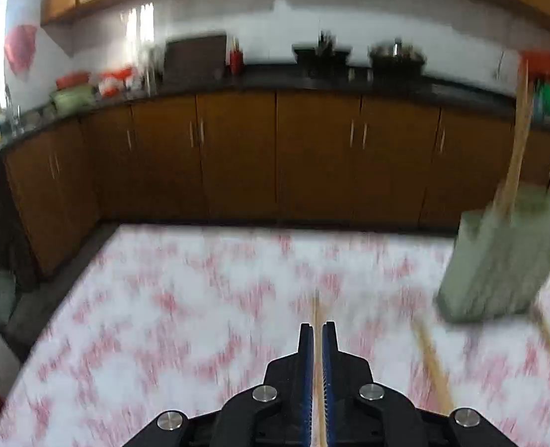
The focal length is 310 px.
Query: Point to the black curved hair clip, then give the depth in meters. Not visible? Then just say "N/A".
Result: N/A
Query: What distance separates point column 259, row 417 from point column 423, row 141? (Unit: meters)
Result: Approx. 1.48 meters
